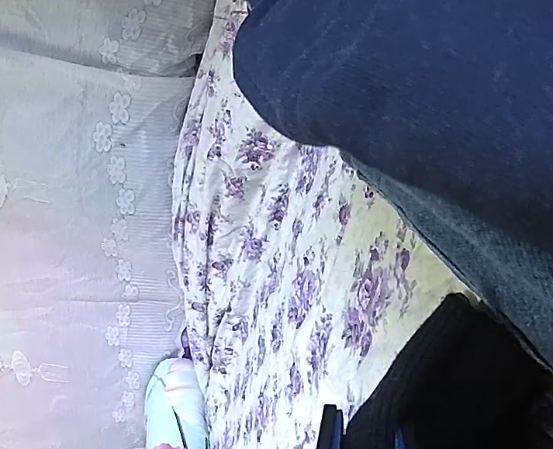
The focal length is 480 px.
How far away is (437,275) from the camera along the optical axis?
0.19 meters

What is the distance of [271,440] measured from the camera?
16.53 inches

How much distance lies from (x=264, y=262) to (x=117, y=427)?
73.0 centimetres

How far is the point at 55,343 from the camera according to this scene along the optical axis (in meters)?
0.97

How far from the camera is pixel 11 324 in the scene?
3.106ft

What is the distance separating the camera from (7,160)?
0.78 meters

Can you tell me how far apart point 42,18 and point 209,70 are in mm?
312

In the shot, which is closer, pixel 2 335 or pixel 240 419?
pixel 240 419

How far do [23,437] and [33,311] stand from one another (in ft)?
1.31

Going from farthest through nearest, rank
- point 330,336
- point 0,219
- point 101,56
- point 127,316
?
point 127,316 > point 0,219 > point 101,56 > point 330,336

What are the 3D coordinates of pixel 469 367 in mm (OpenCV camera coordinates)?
(50, 37, 112)

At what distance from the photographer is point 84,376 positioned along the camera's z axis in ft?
3.30

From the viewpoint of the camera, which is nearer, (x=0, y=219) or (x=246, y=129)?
(x=246, y=129)

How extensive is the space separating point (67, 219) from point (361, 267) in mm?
720

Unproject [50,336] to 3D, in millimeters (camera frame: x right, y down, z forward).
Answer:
(-518, 227, 964)

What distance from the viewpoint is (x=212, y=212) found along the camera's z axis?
737mm

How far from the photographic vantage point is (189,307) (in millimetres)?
855

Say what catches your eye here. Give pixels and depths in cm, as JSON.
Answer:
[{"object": "black pants", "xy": [466, 384], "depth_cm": 11.2}]
